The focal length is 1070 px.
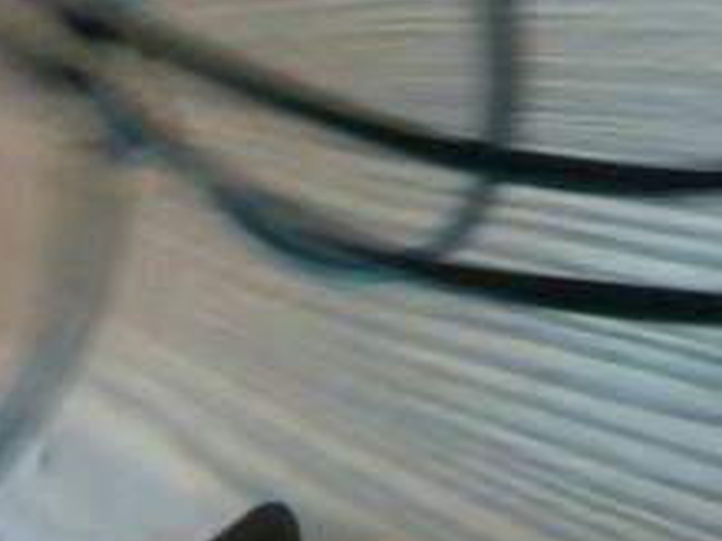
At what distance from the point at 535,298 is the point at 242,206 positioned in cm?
10.6

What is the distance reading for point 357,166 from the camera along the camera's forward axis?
245 mm

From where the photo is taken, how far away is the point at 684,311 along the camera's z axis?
0.184m

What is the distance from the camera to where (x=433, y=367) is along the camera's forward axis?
0.256m

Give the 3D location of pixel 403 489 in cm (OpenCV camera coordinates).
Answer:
(1.3, 5.7, 29.0)

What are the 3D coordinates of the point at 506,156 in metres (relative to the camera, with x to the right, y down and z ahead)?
(0.028, -0.022, 0.204)

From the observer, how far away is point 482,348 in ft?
0.777

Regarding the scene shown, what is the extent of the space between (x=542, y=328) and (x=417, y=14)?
0.067 m

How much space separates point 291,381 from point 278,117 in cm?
8.6

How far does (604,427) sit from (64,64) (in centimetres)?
21.2

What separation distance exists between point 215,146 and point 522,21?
0.415 feet

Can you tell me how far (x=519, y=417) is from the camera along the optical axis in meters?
0.236

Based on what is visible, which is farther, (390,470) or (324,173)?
(390,470)

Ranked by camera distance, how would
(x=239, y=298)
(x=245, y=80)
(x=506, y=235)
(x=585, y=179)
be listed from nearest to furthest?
(x=585, y=179)
(x=506, y=235)
(x=245, y=80)
(x=239, y=298)

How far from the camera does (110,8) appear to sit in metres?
0.307

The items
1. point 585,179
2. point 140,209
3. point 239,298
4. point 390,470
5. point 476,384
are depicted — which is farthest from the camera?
point 140,209

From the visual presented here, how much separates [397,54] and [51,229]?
22.7 centimetres

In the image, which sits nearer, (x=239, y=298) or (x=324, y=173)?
(x=324, y=173)

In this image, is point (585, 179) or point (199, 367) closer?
point (585, 179)

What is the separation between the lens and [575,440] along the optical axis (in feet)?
0.737

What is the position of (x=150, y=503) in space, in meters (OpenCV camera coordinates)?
(-0.078, 0.089, 0.455)

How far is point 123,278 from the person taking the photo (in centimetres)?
38.0

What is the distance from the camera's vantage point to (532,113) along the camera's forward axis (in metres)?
0.194
